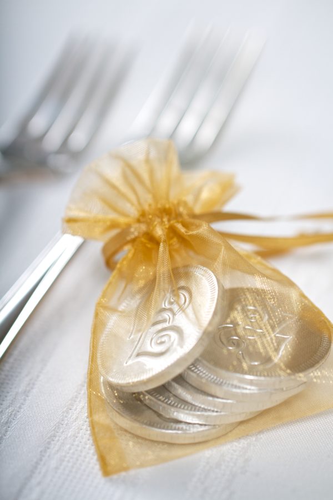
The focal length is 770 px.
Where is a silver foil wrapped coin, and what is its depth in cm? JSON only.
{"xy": [226, 403], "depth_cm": 20.2}
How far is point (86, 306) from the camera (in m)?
0.263
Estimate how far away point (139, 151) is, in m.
0.271
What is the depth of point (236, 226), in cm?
29.4
